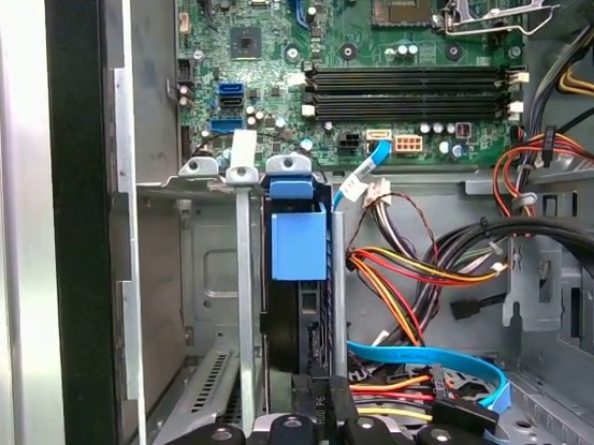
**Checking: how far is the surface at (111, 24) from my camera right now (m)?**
approx. 0.150m

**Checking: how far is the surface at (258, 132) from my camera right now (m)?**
approx. 0.302m

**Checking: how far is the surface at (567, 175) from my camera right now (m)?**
approx. 0.249m

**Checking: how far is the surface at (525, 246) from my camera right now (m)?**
approx. 0.265m

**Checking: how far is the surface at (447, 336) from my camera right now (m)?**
approx. 0.325m

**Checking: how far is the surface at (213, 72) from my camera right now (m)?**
approx. 0.300m

